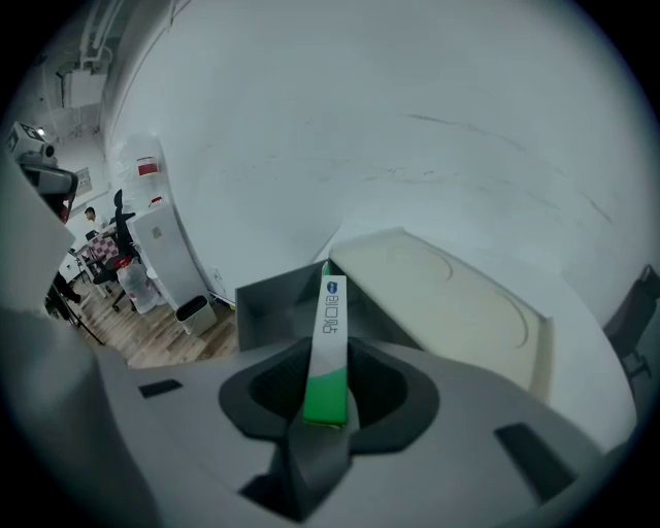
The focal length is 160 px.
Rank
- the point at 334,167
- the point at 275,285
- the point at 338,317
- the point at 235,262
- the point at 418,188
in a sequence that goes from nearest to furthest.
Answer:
1. the point at 338,317
2. the point at 275,285
3. the point at 418,188
4. the point at 334,167
5. the point at 235,262

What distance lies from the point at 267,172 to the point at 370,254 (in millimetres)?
437

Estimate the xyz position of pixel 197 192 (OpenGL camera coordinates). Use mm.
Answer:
(-608, 329, -555)

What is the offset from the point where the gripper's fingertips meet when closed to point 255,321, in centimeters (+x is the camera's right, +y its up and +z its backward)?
(-7.1, -0.7, -4.3)

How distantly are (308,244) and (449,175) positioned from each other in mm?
427

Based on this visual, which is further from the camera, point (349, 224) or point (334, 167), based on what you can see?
point (349, 224)

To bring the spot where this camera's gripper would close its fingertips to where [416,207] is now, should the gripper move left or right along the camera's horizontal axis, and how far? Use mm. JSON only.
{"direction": "right", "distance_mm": 214}

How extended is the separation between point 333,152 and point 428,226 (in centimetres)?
29.6

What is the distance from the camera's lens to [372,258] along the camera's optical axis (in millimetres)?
149

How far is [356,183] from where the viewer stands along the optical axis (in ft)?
1.168

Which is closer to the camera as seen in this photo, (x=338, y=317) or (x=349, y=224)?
(x=338, y=317)

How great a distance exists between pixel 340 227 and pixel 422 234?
21.2 centimetres

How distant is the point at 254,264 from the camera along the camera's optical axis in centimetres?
65.5

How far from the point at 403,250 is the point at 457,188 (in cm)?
28.5

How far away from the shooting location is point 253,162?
41.0 centimetres

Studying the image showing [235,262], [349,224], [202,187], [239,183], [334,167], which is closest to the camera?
[334,167]

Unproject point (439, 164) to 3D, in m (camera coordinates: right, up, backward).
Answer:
(0.242, 0.217, -0.266)

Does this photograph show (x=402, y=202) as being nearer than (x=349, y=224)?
Yes

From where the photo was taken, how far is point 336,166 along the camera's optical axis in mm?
350

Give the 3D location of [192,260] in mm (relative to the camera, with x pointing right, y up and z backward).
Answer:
(-922, 22, -852)

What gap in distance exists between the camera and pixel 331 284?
4.80 inches

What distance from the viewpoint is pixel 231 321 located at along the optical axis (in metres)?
0.942

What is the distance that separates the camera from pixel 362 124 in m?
0.279

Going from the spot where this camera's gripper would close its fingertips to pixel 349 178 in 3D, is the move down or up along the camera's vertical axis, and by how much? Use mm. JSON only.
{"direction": "up", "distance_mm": 262}

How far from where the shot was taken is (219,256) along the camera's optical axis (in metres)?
0.730

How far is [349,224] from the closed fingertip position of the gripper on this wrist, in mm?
355

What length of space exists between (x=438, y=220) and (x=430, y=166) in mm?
127
